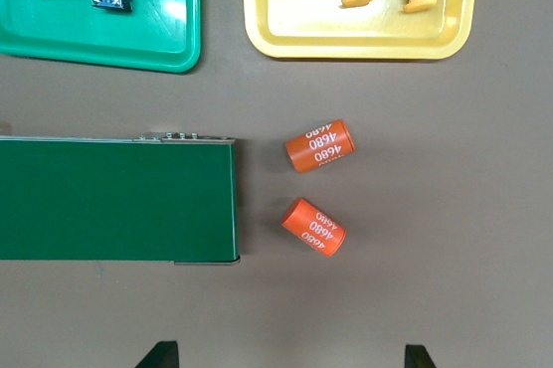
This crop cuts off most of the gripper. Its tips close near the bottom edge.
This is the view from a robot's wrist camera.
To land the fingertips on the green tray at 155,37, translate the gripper nineteen centimetres left, twenty-four centimetres up and thirty-three centimetres forward.
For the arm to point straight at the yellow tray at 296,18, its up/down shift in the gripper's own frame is twenty-six centimetres up.
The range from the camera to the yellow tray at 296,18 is forty-six centimetres.
